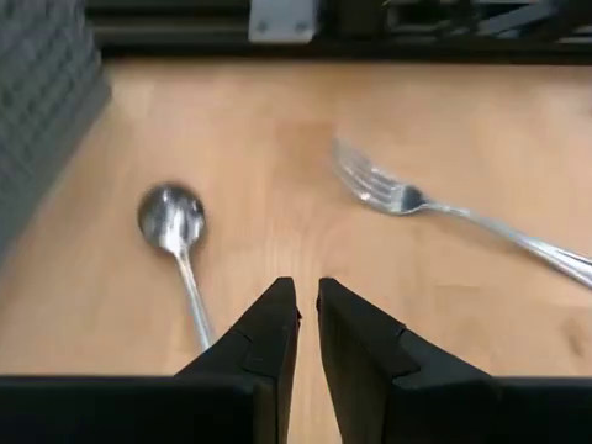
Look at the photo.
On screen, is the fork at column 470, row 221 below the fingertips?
No.
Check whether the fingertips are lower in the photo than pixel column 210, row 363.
No.
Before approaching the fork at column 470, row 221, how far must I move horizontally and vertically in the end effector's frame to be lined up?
Right 10.7 cm, down 2.4 cm.
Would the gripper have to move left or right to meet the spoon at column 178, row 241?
Left.
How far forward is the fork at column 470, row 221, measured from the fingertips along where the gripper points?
Roughly 13.1 cm.
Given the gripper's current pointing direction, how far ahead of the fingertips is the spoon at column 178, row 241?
Roughly 12.1 cm.
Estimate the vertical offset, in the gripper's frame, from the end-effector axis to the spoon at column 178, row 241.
Down 3.3 cm.
